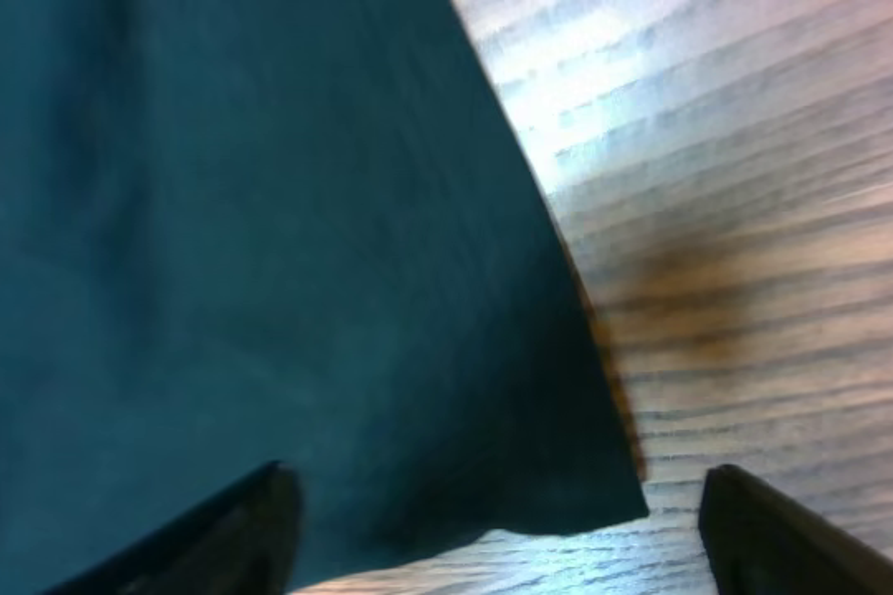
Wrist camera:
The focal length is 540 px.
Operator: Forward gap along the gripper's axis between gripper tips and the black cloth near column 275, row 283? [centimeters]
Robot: About 5.5 cm.
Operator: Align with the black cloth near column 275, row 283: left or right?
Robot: left
